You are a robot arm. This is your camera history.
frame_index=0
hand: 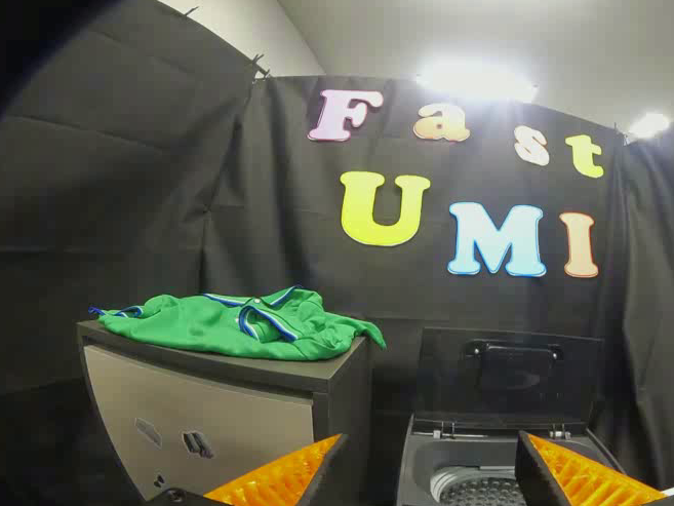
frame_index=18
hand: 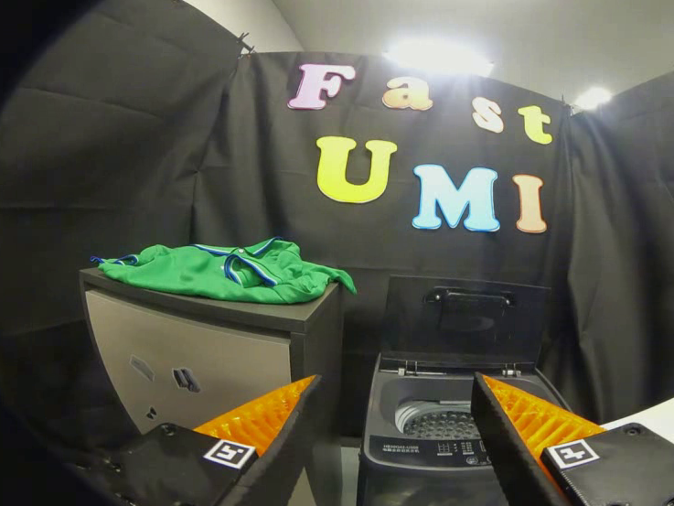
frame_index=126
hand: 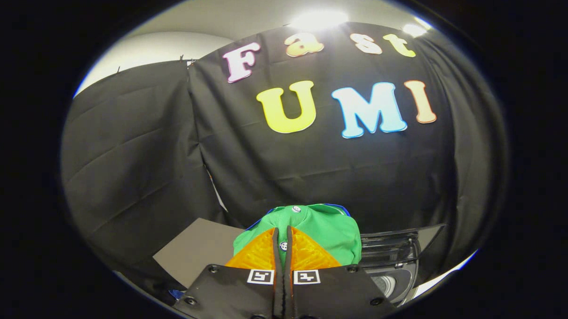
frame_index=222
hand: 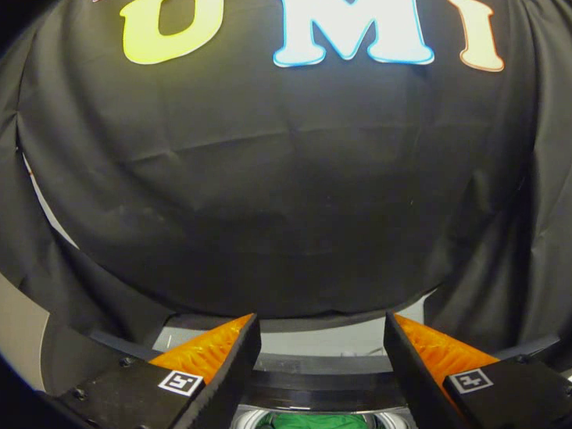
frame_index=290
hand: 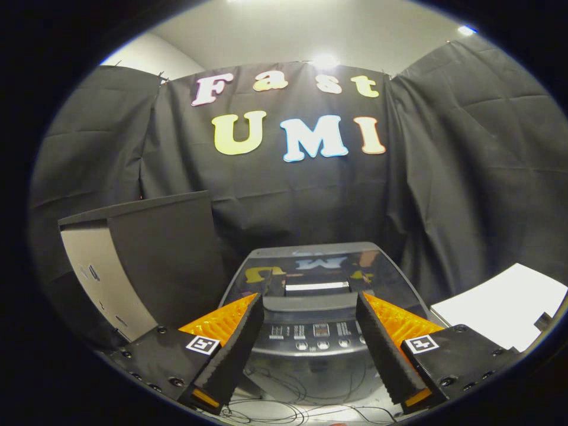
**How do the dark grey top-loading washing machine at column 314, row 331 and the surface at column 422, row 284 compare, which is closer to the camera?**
The dark grey top-loading washing machine at column 314, row 331, by the look of it.

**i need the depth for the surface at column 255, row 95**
It's about 103.2 centimetres away.

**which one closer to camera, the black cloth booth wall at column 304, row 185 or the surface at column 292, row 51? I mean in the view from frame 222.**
Pretty sure it's the surface at column 292, row 51.

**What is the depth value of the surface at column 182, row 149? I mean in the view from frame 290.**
About 99.4 centimetres.

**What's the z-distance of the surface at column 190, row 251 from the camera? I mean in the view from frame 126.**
It's 31.7 centimetres away.

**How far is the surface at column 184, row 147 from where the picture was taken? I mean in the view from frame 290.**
Roughly 99.1 centimetres.

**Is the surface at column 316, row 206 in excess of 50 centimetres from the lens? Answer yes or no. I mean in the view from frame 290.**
yes

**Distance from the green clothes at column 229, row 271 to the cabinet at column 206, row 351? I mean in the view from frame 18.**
Roughly 12.5 centimetres.

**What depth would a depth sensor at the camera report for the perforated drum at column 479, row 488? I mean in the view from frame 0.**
Somewhere near 40.2 centimetres.

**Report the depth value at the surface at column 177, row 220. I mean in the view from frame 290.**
It's about 34.2 centimetres away.

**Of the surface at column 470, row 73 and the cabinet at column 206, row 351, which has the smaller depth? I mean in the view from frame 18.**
I'd say the cabinet at column 206, row 351.

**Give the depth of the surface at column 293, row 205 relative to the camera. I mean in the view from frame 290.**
102.3 centimetres.

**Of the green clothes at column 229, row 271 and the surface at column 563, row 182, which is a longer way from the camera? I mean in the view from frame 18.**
My answer is the surface at column 563, row 182.

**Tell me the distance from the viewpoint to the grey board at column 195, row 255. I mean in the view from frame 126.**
Roughly 30.3 centimetres from the viewpoint.

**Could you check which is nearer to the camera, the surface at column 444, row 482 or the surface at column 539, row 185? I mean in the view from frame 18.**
The surface at column 444, row 482 is nearer.

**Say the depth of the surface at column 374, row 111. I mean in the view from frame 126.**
66.5 centimetres, roughly.

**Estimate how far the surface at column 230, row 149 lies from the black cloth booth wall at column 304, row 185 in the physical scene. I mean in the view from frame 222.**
Approximately 21.7 centimetres.

